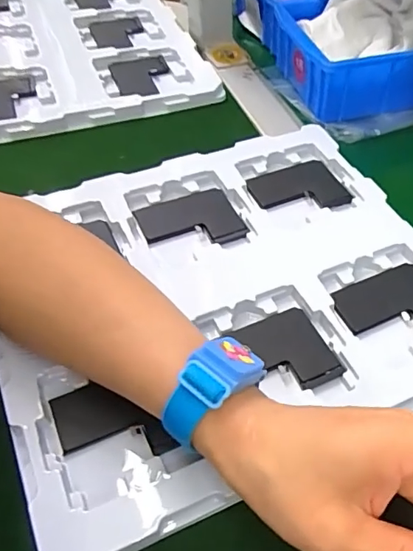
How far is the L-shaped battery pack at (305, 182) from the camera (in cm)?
43.5
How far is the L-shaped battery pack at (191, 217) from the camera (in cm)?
40.4
